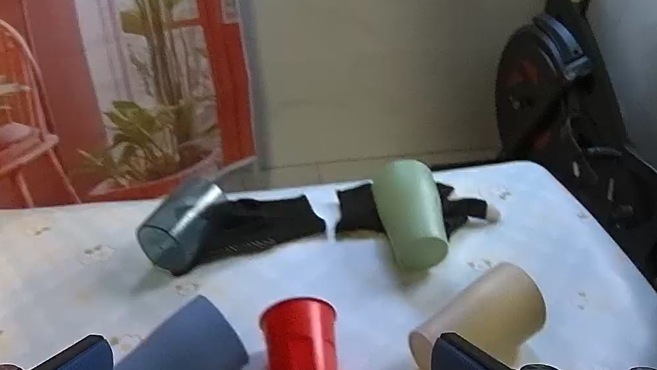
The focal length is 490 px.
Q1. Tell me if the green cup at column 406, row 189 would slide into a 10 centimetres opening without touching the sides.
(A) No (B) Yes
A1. B

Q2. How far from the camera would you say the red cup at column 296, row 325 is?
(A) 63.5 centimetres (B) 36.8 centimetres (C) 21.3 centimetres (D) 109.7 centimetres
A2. B

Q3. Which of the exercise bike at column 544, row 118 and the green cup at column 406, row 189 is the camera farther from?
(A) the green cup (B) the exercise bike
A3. B

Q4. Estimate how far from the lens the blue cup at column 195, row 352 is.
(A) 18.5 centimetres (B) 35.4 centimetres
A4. B

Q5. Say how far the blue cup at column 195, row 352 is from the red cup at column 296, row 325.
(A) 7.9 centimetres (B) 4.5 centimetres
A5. A

